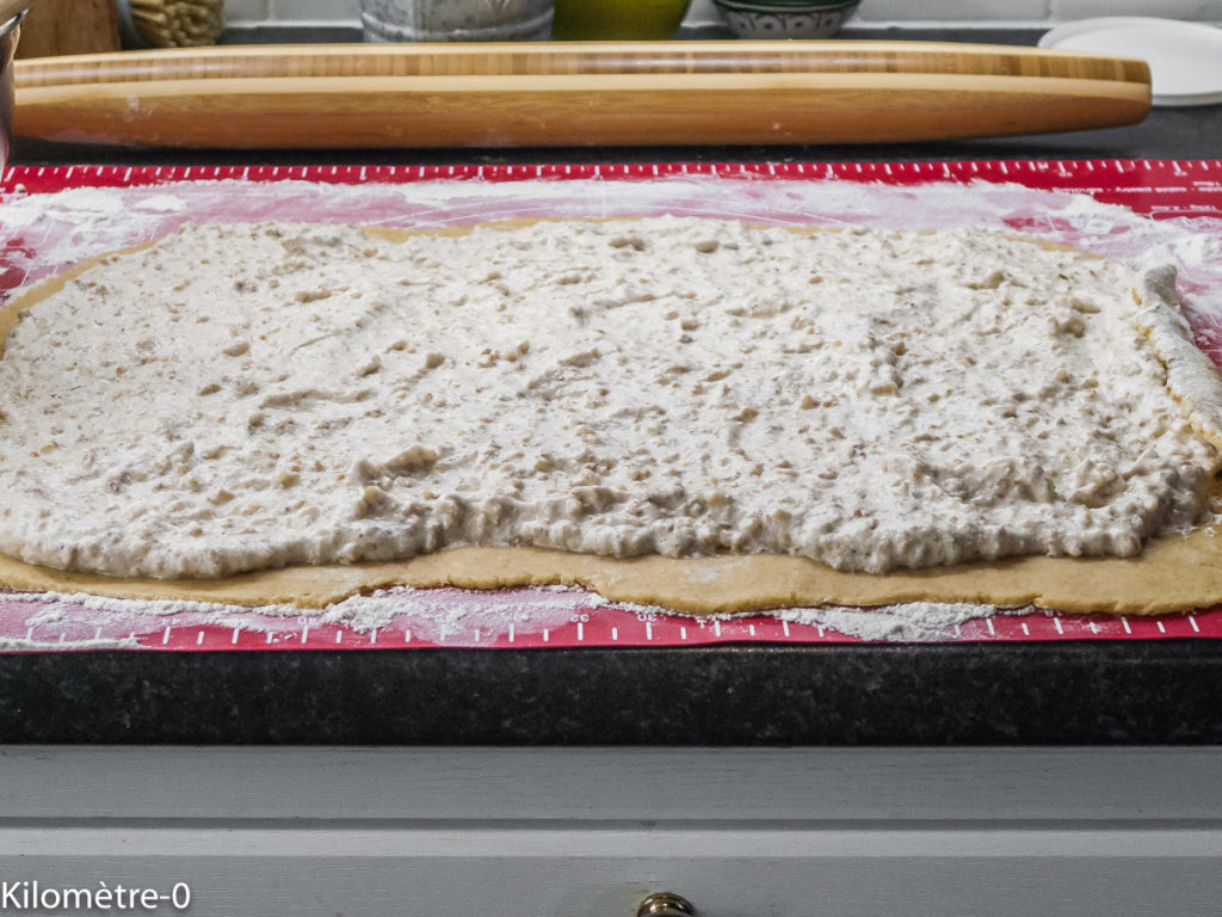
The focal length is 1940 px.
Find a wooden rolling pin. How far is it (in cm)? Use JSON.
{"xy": [571, 93], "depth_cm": 84.5}
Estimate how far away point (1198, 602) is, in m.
0.596
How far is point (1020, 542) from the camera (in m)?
0.612
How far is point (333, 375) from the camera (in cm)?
67.3
